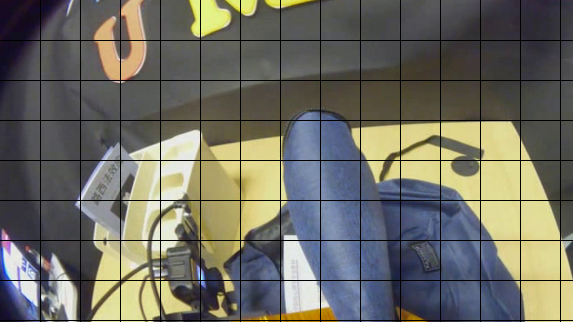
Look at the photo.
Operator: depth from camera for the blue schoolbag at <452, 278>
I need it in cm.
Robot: 26.5
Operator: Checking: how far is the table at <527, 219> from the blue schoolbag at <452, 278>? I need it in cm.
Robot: 20.4
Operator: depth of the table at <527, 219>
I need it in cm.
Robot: 31.3
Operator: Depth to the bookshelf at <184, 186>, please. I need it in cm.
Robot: 43.5
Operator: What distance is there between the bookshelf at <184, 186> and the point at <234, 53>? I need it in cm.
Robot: 32.8
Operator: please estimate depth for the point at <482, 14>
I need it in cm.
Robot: 31.4
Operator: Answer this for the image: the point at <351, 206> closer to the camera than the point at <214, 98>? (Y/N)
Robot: Y
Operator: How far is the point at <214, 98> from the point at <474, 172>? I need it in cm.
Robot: 61.0
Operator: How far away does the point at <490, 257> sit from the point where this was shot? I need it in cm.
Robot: 25.7
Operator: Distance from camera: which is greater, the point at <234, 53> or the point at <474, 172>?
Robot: point at <234, 53>
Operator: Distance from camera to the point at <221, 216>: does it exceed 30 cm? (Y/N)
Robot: Y
